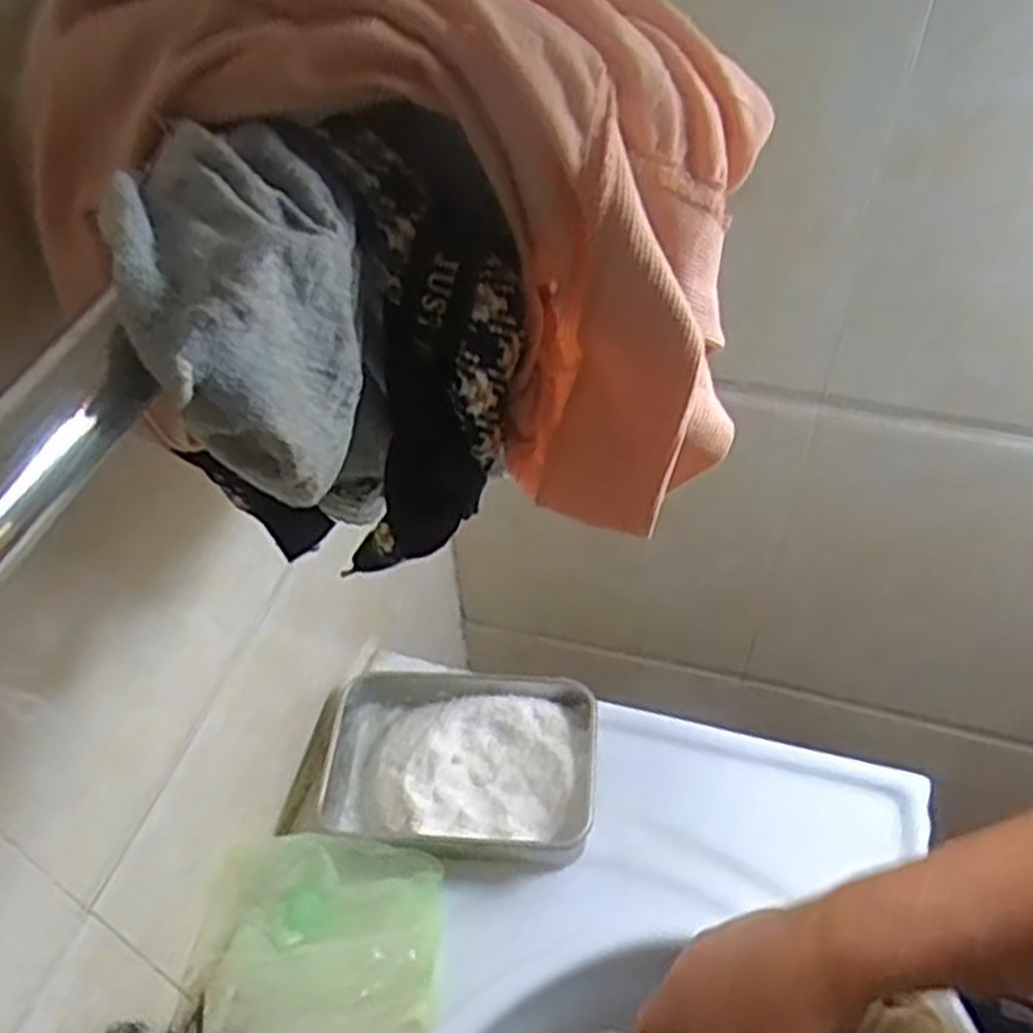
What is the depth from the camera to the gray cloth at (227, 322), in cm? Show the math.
Edges: (251, 123), (337, 523)
Real span across the view ≈ 8.0 cm
Span in the image = √((337 − 251)² + (523 − 123)²) = 409 px
Focal length ≈ 940 px
Depth = focal length × real span / span in the image = 940 × 8.0 / 409 = 18.4 cm
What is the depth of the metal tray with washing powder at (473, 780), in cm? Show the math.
Edges: (323, 771), (595, 771)
Real span across the view ≈ 15.4 cm
Span in the image = 595 − 323 = 272 px
Depth = focal length × real span / span in the image = 940 × 15.4 / 272 = 53.2 cm
